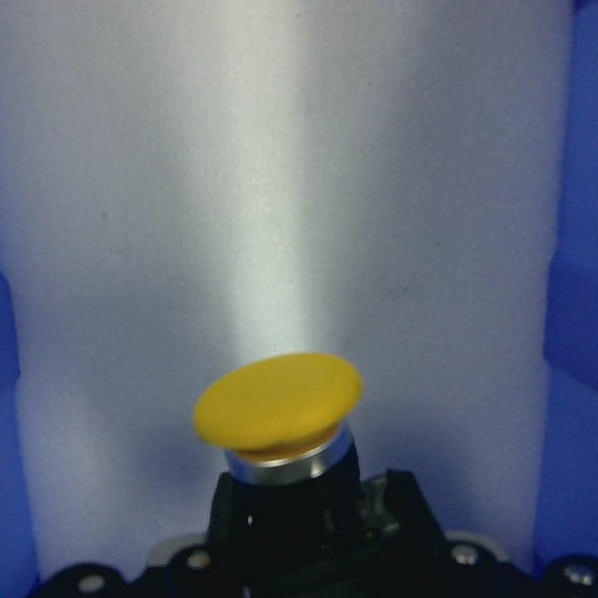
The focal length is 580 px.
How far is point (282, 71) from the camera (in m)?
0.168
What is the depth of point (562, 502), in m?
0.188
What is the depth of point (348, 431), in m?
0.143
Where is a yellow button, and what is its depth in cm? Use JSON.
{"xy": [274, 408], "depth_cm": 13.8}
